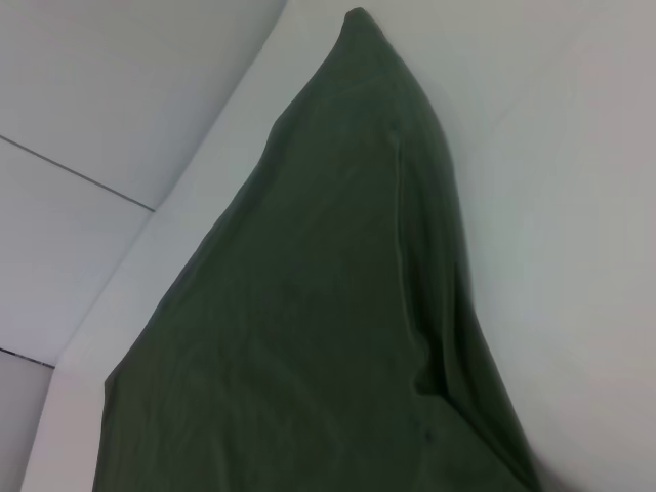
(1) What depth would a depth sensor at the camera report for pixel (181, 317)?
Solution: Estimated at 65.0 centimetres.
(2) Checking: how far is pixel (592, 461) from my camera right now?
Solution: Estimated at 20.4 centimetres.
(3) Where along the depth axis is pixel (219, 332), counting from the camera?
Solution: It's about 53.9 centimetres away.
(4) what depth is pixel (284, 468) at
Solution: That's 35.7 centimetres.
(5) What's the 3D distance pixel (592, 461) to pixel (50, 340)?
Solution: The distance is about 112.9 centimetres.
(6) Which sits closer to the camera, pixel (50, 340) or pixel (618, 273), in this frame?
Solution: Pixel (618, 273) is closer.
